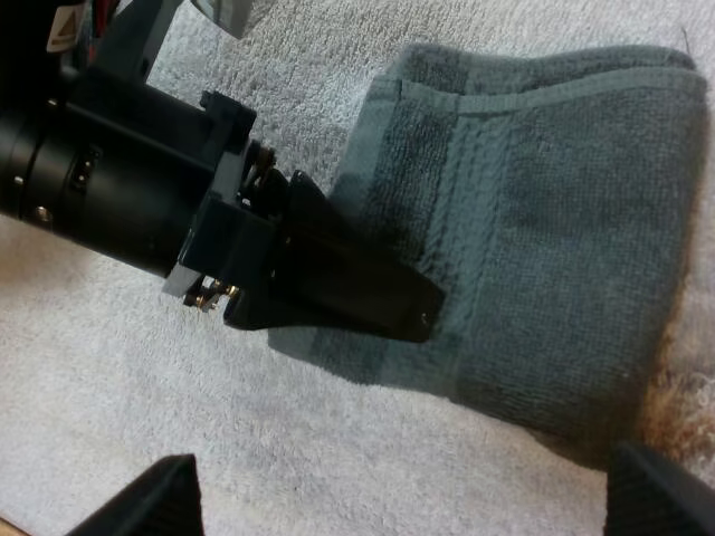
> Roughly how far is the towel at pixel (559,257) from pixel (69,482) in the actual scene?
Roughly 29 centimeters in a straight line.
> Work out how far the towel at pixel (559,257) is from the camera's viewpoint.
The depth is 28 centimeters.
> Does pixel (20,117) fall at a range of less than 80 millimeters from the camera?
No
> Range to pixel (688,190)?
26 centimeters or so.
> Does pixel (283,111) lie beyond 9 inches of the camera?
Yes
